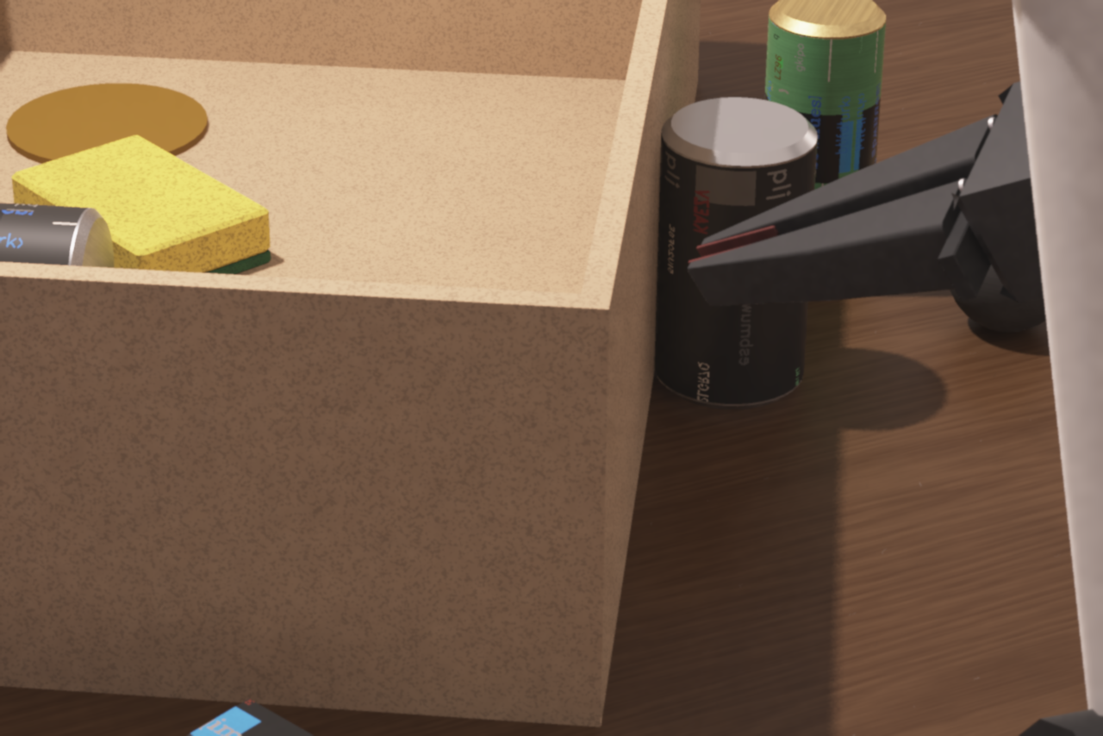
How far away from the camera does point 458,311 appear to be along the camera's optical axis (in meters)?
0.92

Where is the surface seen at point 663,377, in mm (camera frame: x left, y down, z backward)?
(-49, 4, -1211)

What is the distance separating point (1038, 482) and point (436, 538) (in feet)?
1.00

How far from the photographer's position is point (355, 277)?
4.281 feet

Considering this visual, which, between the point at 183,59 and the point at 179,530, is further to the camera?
the point at 183,59

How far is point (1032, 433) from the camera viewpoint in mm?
1187

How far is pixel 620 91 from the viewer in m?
1.50

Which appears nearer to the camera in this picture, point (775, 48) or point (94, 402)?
point (94, 402)

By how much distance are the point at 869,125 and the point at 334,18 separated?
37.3 cm

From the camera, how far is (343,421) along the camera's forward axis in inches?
37.35

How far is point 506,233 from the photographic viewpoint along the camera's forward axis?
1.35 metres

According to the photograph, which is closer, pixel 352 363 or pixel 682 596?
pixel 352 363

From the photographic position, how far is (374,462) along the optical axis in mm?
955

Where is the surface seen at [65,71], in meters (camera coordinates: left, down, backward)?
(0.267, -0.162, -1.520)

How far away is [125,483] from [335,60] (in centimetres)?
59.7

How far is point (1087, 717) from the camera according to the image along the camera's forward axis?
62.0 centimetres
